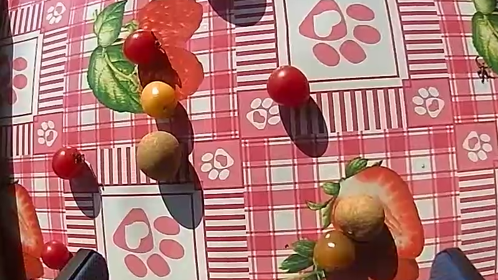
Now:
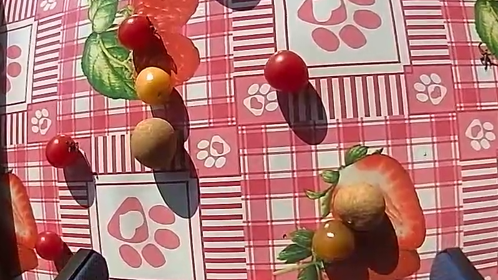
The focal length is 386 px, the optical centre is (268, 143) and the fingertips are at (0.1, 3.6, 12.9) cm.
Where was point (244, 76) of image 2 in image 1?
[247, 91]
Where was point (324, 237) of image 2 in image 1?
[325, 247]
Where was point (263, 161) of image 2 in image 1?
[265, 173]
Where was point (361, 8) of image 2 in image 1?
[360, 23]
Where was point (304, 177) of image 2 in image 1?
[306, 189]
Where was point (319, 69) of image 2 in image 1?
[320, 84]
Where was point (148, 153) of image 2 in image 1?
[153, 165]
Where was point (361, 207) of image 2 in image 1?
[361, 218]
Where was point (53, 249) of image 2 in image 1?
[59, 258]
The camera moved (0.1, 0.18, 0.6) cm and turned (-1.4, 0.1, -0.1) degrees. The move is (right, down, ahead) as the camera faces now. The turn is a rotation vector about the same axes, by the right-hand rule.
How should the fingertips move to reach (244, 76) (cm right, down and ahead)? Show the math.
In image 1: (247, 91)
Lens distortion: small
With the camera's turn undone = (247, 91) rotated by (1.4, -0.1, 0.1) degrees = (246, 81)
Disparity in y = 81 - 76 = 5 px, too small to triangulate
Depth: about 21.9 cm
Right of the camera = (x - centre x) * depth / focal length = (244 - 268) * 21.9 / 386 = -1.4 cm
Down from the camera = (y - centre y) * depth / focal length = (76 - 143) * 21.9 / 386 = -3.8 cm
Offset = (right, down, depth) - fingertips = (-1.4, -3.8, 21.9) - (0.1, 3.6, 12.9) = (-1.5, -7.4, 9.0) cm
Between the fingers? no
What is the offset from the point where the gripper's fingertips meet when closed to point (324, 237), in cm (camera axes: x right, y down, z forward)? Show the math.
In image 1: (325, 247)
Lens distortion: small
With the camera's turn undone = (325, 247) rotated by (1.4, -0.1, 0.1) degrees = (324, 237)
Disparity in x = 324 - 324 = 0 px, too small to triangulate
Depth: about 19.3 cm
Right of the camera: about 2.9 cm
Down from the camera: about 4.9 cm
Offset = (right, down, depth) - fingertips = (2.9, 4.9, 19.3) - (0.1, 3.6, 12.9) = (2.8, 1.3, 6.4) cm
Between the fingers? no
